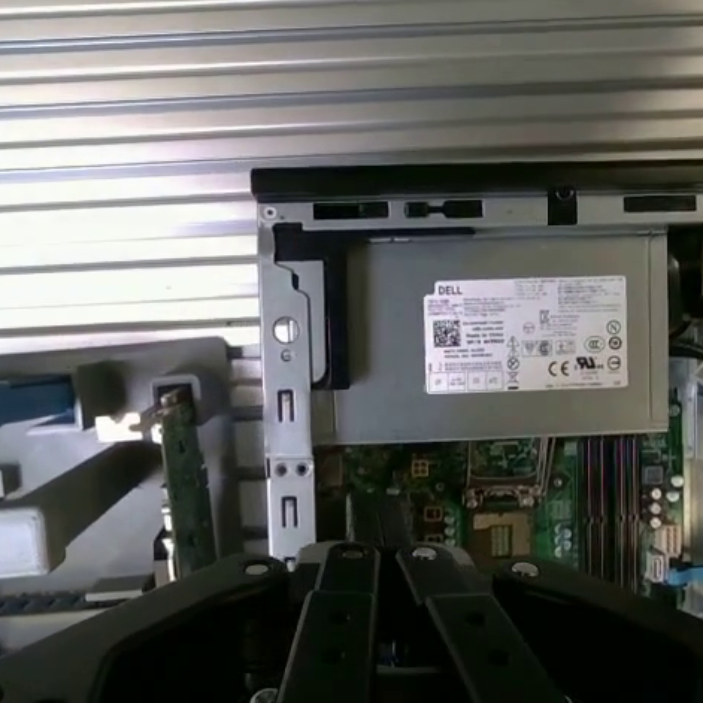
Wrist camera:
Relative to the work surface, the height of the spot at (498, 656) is 297 millimeters.
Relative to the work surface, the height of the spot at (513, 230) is 158 millimeters.
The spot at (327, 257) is 165 millimeters above the work surface.
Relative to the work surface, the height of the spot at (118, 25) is 0 millimeters.
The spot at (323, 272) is 167 millimeters above the work surface.
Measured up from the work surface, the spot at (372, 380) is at 154 millimeters.
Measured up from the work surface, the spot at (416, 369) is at 153 millimeters.
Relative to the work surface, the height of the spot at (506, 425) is 152 millimeters.
